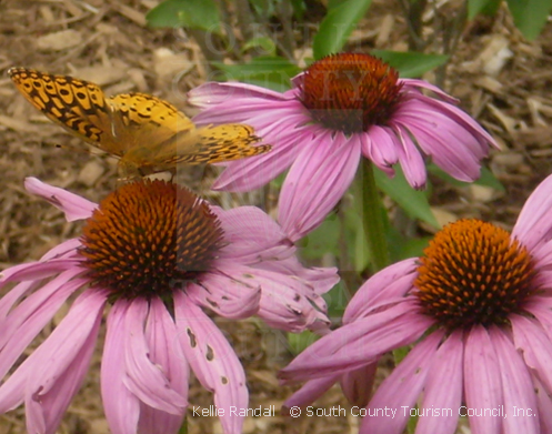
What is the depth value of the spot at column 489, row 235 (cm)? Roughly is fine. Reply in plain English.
Roughly 32 centimeters from the viewpoint.
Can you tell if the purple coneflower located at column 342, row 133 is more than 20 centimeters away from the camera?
Yes
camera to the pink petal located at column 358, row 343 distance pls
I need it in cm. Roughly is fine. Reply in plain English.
That's 29 centimeters.
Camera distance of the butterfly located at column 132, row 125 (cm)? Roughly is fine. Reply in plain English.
Somewhere near 33 centimeters.
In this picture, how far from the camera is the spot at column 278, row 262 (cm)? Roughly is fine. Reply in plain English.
It's roughly 32 centimeters from the lens.
